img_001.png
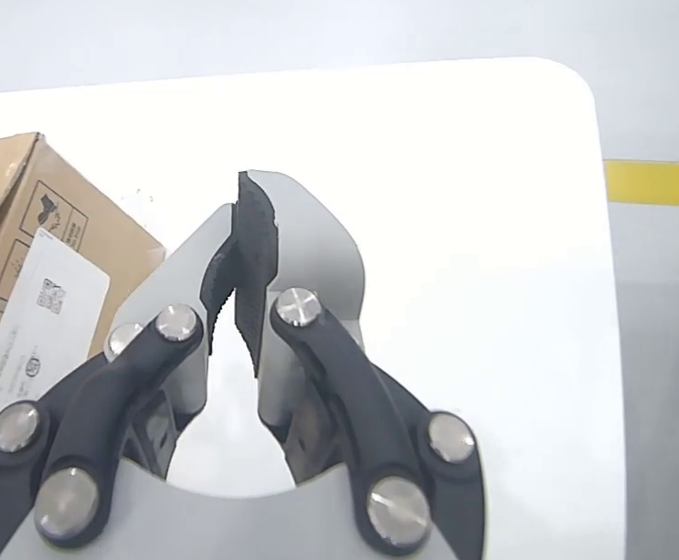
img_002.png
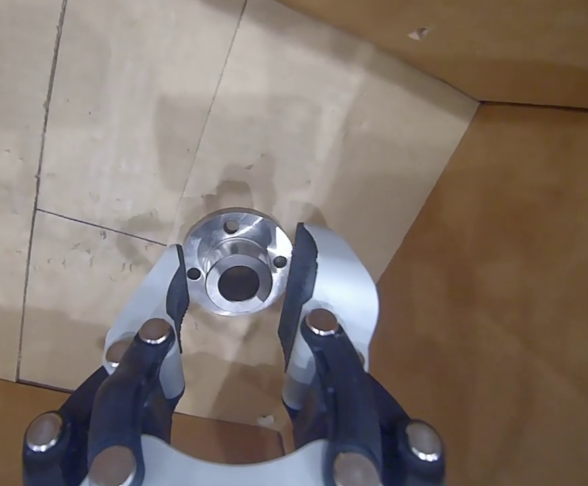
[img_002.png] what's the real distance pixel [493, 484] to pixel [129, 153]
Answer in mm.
175mm
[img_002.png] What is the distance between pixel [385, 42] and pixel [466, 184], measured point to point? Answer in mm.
69mm
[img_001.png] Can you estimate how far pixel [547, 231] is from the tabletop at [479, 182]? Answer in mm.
56mm
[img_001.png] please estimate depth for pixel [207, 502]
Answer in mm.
63mm
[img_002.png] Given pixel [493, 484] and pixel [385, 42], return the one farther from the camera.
pixel [385, 42]
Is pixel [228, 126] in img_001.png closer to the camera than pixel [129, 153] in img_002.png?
no
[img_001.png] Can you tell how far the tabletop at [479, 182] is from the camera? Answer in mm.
342mm
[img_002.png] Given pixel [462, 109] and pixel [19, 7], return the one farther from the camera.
pixel [462, 109]
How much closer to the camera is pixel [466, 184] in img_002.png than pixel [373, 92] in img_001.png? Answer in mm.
236mm
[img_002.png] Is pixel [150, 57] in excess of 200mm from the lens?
no
